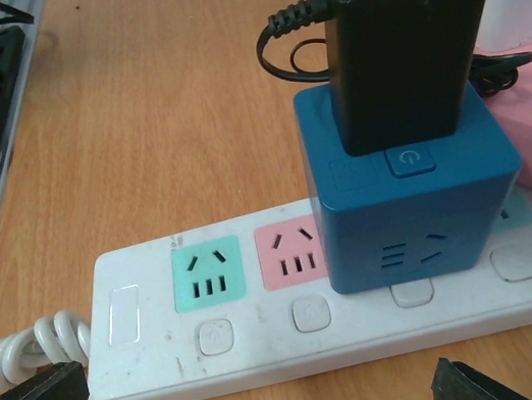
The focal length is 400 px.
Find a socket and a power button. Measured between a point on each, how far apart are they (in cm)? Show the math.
Socket: pixel (289, 250), depth ≈ 18.4 cm
Power button: pixel (409, 160), depth ≈ 12.1 cm
Gap in the image plane ≈ 4.2 cm
Depth gap = 18.4 − 12.1 = 6.3 cm
Distance = √(gap in the image plane² + depth gap²) = √(4.2² + 6.3²) = 7.6 cm
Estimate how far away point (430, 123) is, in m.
0.118
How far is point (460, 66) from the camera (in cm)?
10.4
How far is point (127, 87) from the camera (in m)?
0.331
